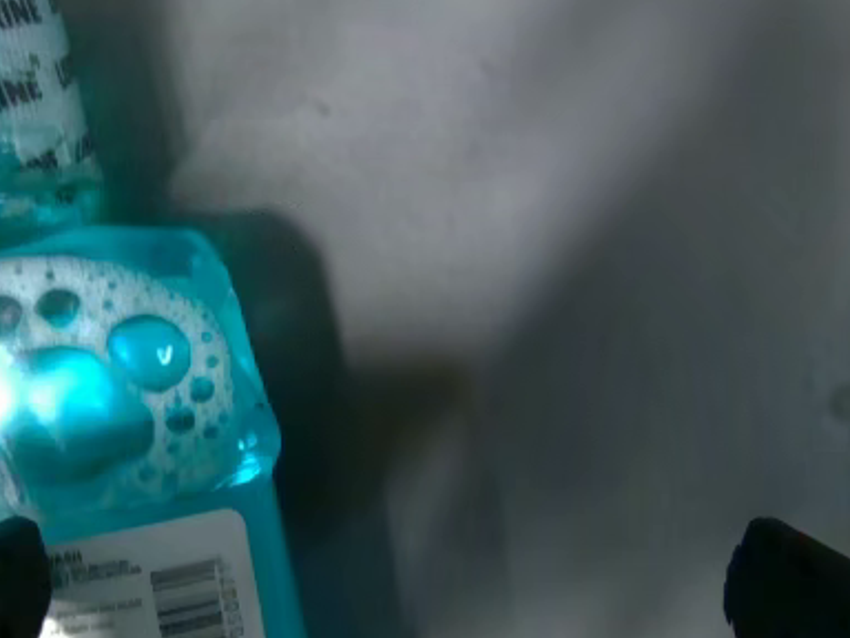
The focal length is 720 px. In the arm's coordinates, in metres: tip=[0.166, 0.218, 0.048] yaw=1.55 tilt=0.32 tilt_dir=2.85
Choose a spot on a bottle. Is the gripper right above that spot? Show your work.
Bottle: at (7, 375)
Spot straight below the gripper: (356, 467)
Error right in the image ≈ -0.049 m
Error up in the image ≈ 0.024 m
Image right, in the arm's axes = (cos(yaw), sin(yaw)) = (cos(1.55), sin(1.55)) = (0.021, 1.000)
Image up, in the arm's axes = (-sin(yaw), cos(yaw)) = (-1.000, 0.021)
Move = error right × image right + error up × image up = -0.049 × (0.021, 1.000) + 0.024 × (-1.000, 0.021) = (-0.025, -0.048) m
New position = tip + move = (0.166, 0.218) + (-0.025, -0.048) = (0.141, 0.170) m
Distance to move = √((-0.025)² + (-0.048)²) = 0.054 m
Lined up (within 0.02 m)? 0.054 ≥ 0.02, so no
